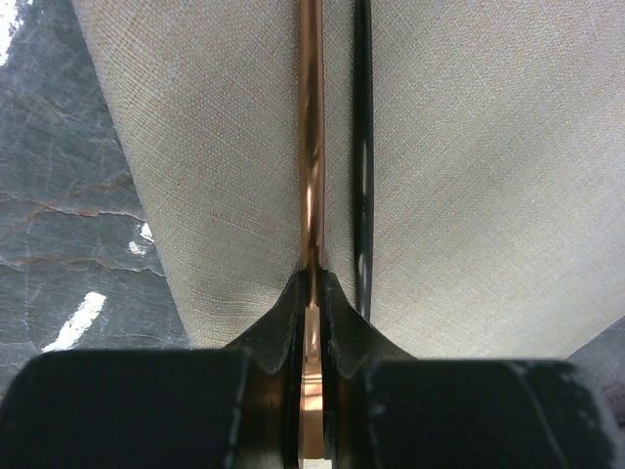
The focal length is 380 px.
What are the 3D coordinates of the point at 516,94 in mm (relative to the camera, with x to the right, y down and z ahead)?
(67, -48, 129)

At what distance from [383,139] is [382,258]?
0.170 ft

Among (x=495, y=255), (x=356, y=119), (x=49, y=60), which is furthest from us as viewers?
(x=495, y=255)

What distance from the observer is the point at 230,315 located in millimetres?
147

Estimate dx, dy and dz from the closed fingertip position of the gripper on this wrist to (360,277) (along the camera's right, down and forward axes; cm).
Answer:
(1.9, -0.2, 0.3)

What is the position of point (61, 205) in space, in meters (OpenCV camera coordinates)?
(-0.073, -0.008, 0.107)

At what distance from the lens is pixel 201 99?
0.329ft

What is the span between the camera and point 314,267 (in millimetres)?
140

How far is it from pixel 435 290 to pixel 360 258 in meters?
0.054

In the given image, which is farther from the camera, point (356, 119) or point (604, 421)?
point (356, 119)

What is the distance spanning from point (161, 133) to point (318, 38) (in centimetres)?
4.9

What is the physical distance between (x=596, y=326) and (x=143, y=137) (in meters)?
0.303

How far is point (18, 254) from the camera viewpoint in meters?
0.111

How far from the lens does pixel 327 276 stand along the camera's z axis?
13.7 centimetres

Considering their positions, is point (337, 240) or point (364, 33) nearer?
point (364, 33)

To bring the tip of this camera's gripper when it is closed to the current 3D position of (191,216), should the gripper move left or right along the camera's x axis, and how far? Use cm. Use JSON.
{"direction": "left", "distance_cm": 3.8}

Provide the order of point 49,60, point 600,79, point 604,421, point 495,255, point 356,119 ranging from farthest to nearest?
point 495,255 > point 600,79 > point 356,119 > point 49,60 > point 604,421

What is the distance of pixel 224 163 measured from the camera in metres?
0.112

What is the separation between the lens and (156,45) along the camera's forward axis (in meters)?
0.090

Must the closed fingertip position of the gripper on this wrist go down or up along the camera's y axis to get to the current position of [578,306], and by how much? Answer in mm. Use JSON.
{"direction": "down", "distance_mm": 25}

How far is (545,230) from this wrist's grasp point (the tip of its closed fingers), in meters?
0.115

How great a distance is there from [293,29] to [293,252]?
72 millimetres

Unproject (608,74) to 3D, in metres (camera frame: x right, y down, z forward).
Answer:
(0.105, -0.058, 0.137)

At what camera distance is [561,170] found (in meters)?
0.158

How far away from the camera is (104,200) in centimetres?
11.0

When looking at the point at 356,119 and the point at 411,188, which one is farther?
the point at 411,188

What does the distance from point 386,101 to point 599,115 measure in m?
0.094
